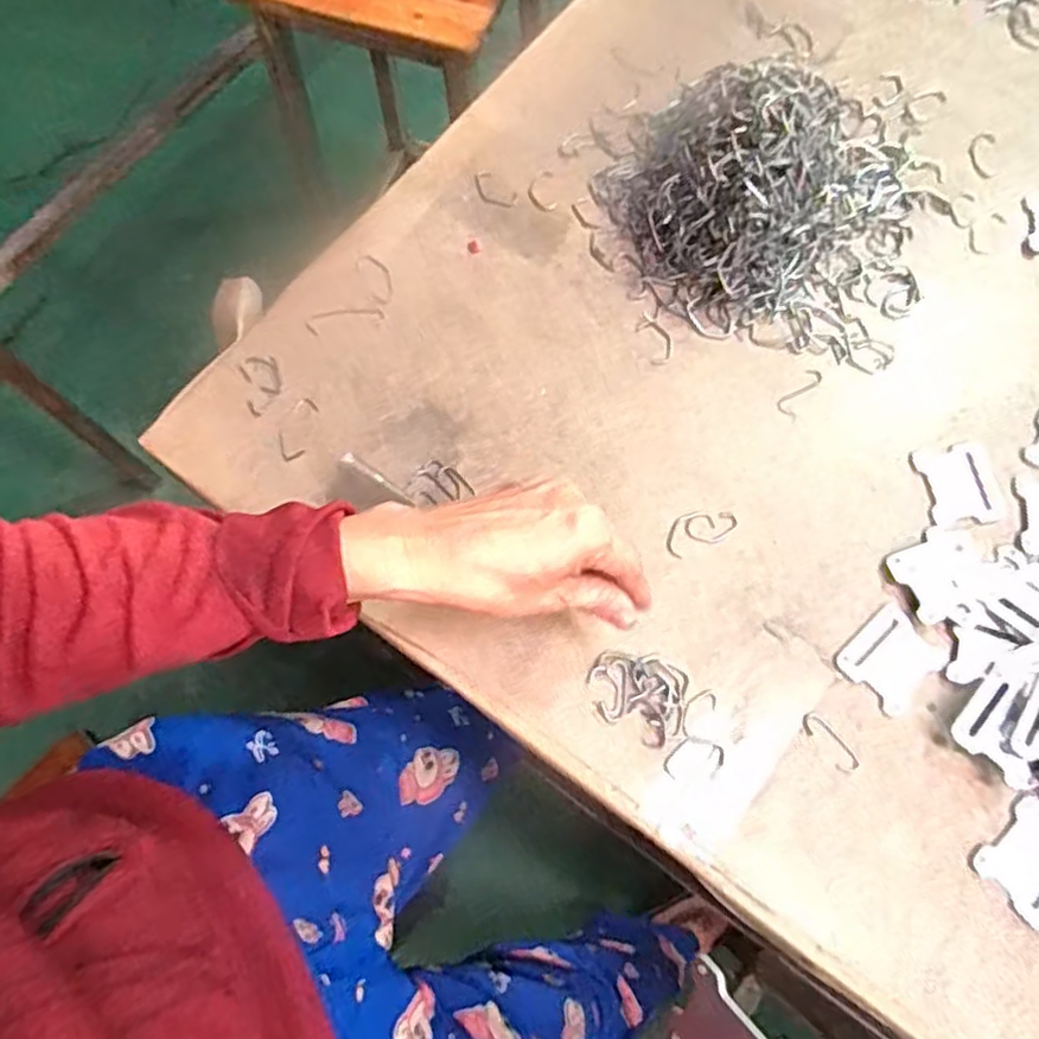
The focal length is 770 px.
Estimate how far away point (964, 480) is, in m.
0.462
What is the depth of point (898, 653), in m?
0.427
